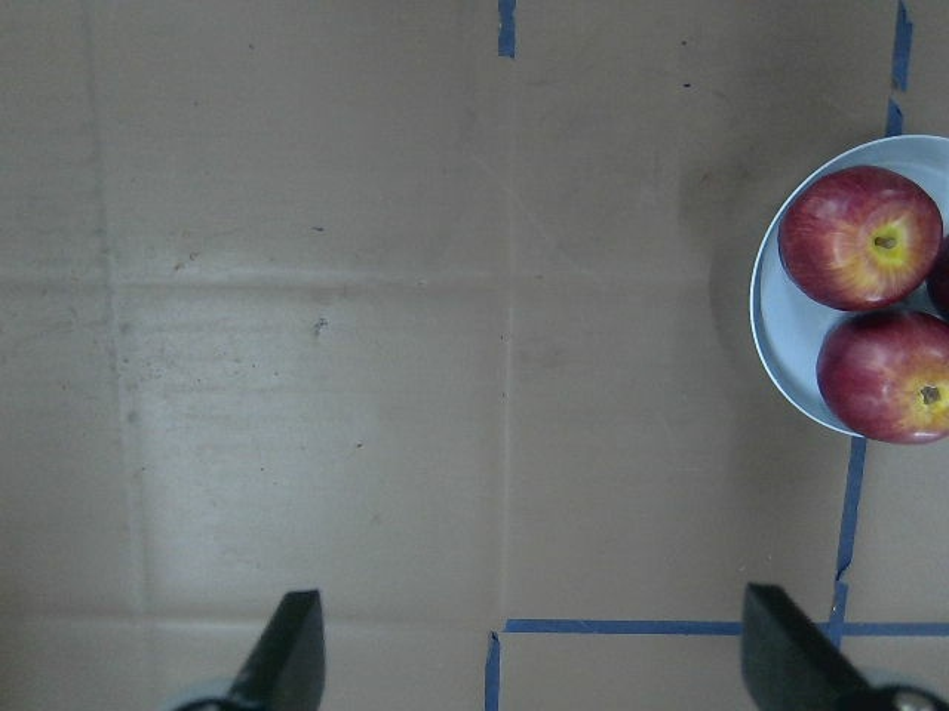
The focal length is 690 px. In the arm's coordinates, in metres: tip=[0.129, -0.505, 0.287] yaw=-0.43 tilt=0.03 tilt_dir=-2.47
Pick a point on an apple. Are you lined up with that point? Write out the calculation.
Apple: at (862, 230)
Going straight down, the gripper lands at: (504, 392)
Error right in the image: about 0.186 m
Error up in the image: about 0.095 m
Image right, in the arm's axes = (cos(yaw), sin(yaw)) = (cos(-0.43), sin(-0.43)) = (0.909, -0.417)
Image up, in the arm's axes = (-sin(yaw), cos(yaw)) = (0.417, 0.909)
Move = error right * image right + error up * image up = 0.186 * (0.909, -0.417) + 0.095 * (0.417, 0.909) = (0.209, 0.009) m
New position = tip + move = (0.129, -0.505) + (0.209, 0.009) = (0.338, -0.496) m
Length of the move = sqrt(0.209^2 + 0.009^2) = 0.209 m
Lined up (within 0.02 m)? 0.209 >= 0.02, so no
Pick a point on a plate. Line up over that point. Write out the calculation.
Plate: at (792, 325)
Going straight down, the gripper lands at: (504, 392)
Error right in the image: about 0.180 m
Error up in the image: about 0.041 m
Image right, in the arm's axes = (cos(yaw), sin(yaw)) = (cos(-0.43), sin(-0.43)) = (0.909, -0.417)
Image up, in the arm's axes = (-sin(yaw), cos(yaw)) = (0.417, 0.909)
Move = error right * image right + error up * image up = 0.180 * (0.909, -0.417) + 0.041 * (0.417, 0.909) = (0.181, -0.038) m
New position = tip + move = (0.129, -0.505) + (0.181, -0.038) = (0.310, -0.543) m
Length of the move = sqrt(0.181^2 + (-0.038)^2) = 0.185 m
Lined up before moving (within 0.02 m)? 0.185 >= 0.02, so no
